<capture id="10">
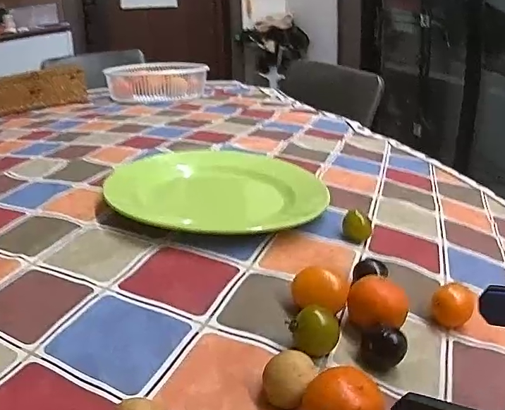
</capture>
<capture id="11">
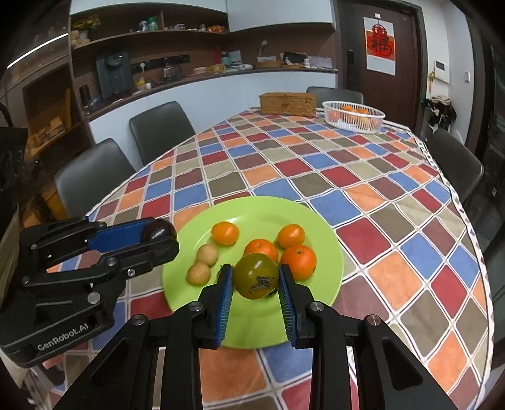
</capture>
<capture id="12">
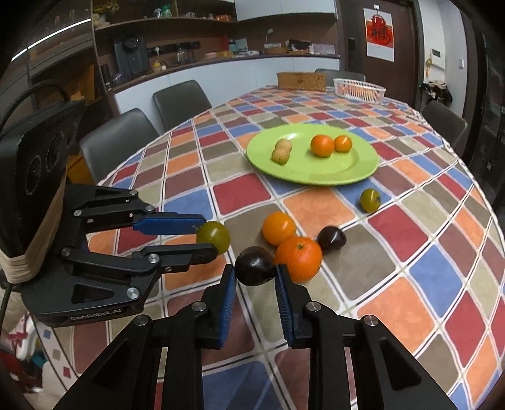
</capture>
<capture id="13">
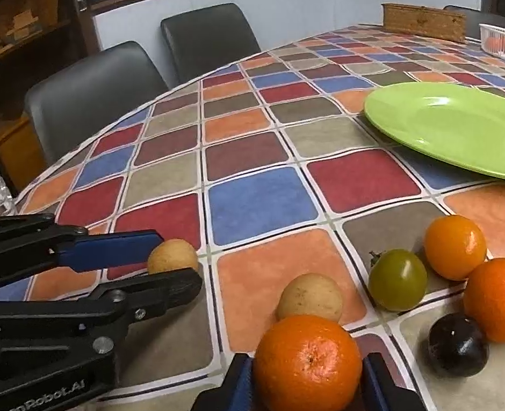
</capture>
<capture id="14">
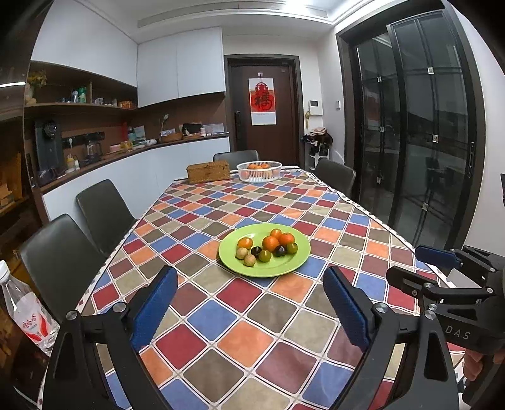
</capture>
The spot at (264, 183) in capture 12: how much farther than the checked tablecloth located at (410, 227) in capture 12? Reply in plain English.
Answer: By about 9 centimeters.
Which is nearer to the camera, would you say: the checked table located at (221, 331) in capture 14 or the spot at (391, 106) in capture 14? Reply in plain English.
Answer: The checked table located at (221, 331) in capture 14 is closer.
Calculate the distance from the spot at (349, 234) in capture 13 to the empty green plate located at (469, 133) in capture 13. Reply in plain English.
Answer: I get 19 centimeters.
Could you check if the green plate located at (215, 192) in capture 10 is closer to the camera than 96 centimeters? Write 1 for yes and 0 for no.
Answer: 1
